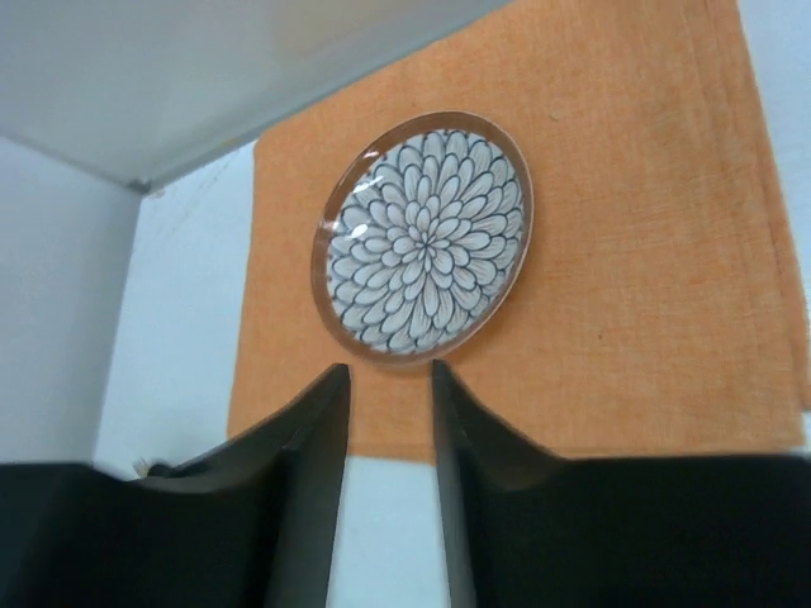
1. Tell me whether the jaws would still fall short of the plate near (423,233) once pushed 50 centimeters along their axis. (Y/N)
N
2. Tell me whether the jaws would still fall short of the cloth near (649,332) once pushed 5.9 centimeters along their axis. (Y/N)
Y
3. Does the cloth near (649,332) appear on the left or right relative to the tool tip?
Right, that's it.
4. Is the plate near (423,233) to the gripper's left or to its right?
Easy: right.
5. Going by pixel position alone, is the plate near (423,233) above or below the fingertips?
In the photo, the plate near (423,233) is above the fingertips.
